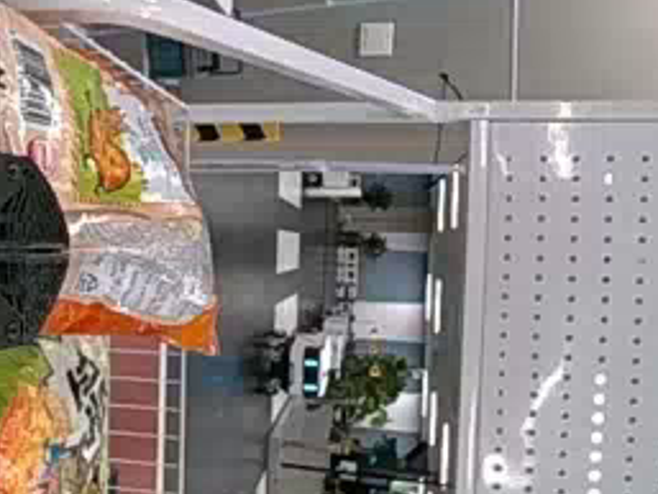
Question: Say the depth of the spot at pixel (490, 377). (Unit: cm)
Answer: The spot at pixel (490, 377) is at a depth of 48.0 cm.

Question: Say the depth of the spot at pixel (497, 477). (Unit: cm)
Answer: The spot at pixel (497, 477) is at a depth of 48.4 cm.

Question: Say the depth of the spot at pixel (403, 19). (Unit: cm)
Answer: The spot at pixel (403, 19) is at a depth of 210.9 cm.

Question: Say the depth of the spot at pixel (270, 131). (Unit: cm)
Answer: The spot at pixel (270, 131) is at a depth of 217.1 cm.

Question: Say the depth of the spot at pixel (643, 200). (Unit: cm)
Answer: The spot at pixel (643, 200) is at a depth of 47.8 cm.

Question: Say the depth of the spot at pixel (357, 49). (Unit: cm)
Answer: The spot at pixel (357, 49) is at a depth of 212.6 cm.

